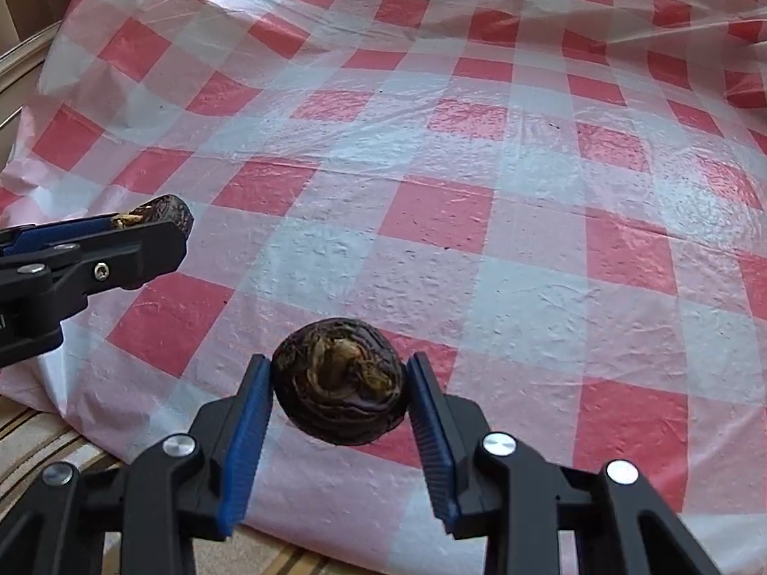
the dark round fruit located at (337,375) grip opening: 0.035m
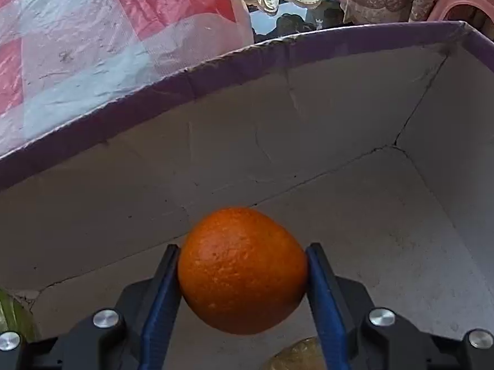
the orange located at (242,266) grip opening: 0.041m
